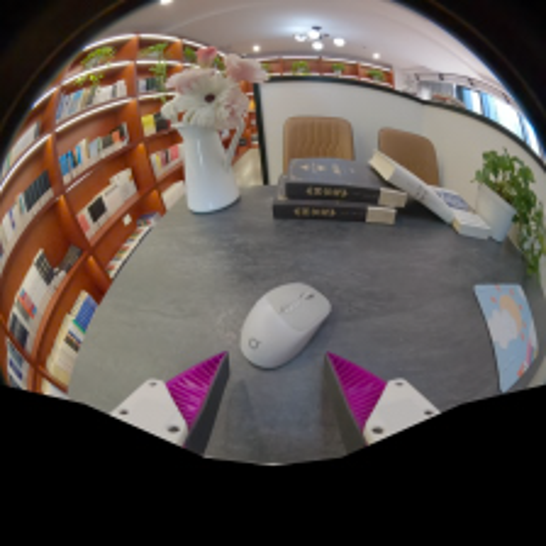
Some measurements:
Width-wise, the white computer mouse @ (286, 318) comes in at 6.2 cm.
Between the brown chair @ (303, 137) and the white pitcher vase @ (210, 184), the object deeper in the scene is the brown chair.
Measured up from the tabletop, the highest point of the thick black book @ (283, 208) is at 3.2 cm.
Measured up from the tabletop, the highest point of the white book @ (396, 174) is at 10.4 cm.
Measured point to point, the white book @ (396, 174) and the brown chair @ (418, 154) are 80.0 cm apart.
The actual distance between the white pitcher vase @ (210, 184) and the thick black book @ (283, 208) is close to 16.7 cm.
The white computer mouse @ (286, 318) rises 4.0 cm from the tabletop.
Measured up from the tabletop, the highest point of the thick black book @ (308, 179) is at 7.0 cm.
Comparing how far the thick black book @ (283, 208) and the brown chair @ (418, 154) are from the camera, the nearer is the thick black book.
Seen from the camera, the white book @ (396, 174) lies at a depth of 31.5 cm.
